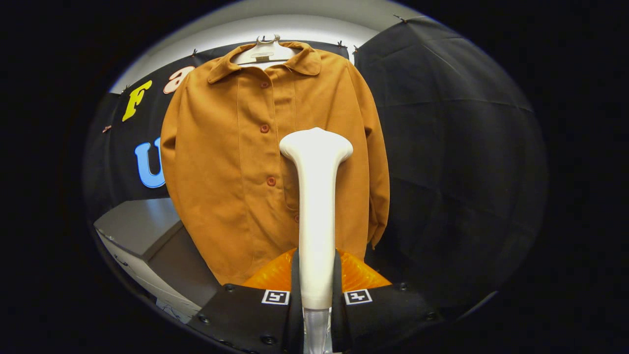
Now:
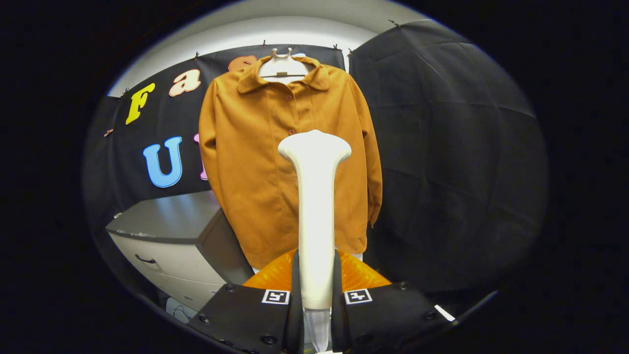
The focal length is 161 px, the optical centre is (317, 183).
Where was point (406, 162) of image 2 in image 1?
[418, 170]
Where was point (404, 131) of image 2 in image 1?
[416, 134]
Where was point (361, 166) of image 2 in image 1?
[362, 179]
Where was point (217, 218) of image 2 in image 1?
[173, 234]
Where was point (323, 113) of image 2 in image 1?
[309, 104]
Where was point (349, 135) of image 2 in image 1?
[346, 132]
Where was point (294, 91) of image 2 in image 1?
[272, 77]
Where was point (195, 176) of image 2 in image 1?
hidden
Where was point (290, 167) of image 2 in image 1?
[260, 176]
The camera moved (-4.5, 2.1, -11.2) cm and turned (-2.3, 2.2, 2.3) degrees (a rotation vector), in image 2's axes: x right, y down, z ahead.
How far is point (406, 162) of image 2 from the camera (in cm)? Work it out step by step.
Same point in image 1: (418, 170)
Lens distortion: too large to triangulate
Depth ≈ 66.7 cm
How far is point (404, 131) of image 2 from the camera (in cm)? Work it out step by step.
Same point in image 1: (416, 134)
Lens distortion: too large to triangulate
Depth ≈ 64.5 cm
